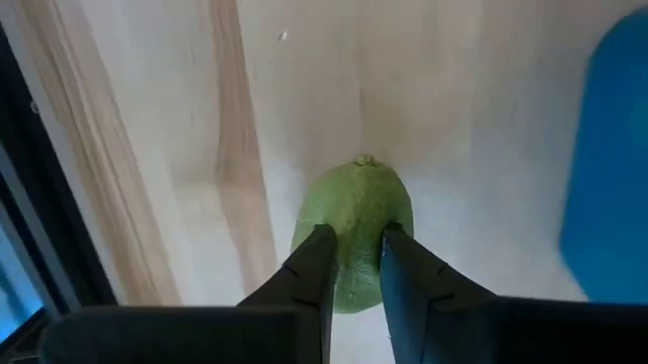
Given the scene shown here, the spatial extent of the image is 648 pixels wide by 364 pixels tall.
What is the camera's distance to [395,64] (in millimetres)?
122

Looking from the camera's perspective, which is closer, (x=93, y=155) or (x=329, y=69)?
(x=329, y=69)

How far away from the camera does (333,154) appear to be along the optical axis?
13.8cm

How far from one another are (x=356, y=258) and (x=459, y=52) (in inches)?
3.27

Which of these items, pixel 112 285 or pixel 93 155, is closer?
pixel 93 155

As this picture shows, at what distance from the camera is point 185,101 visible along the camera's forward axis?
13.4 centimetres

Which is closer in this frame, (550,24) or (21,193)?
(550,24)

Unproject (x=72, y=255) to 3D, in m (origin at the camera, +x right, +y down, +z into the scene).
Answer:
(-0.124, 0.034, 0.158)

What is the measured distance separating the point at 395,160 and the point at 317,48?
54 mm

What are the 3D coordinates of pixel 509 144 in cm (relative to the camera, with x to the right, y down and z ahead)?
(7.3, -1.6, 13.0)

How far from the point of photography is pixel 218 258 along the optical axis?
0.164 metres

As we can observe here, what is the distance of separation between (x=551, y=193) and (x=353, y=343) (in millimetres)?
123

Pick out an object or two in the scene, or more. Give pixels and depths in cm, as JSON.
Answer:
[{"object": "green fruit", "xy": [353, 228], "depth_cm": 10.8}, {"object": "blue basket", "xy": [613, 173], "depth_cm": 11.3}]

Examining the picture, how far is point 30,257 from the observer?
15.0 cm

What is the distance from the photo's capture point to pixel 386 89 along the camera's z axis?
0.414 ft

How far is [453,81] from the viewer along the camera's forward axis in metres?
0.123

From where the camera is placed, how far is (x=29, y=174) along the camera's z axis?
0.461 ft

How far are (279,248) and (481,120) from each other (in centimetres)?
10.5
